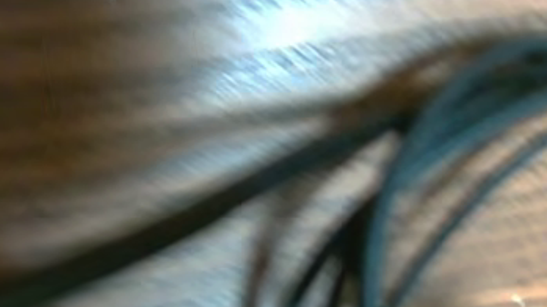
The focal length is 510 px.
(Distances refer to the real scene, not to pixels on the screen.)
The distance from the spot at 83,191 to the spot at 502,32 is 0.086 m.
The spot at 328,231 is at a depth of 0.104 m.
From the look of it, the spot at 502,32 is 0.102 m from the camera.
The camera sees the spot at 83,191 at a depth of 0.091 m.
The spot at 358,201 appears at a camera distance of 0.104 m.
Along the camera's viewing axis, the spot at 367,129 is 0.100 m out.
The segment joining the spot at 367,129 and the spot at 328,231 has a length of 0.022 m.
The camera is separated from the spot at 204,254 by 0.098 m.
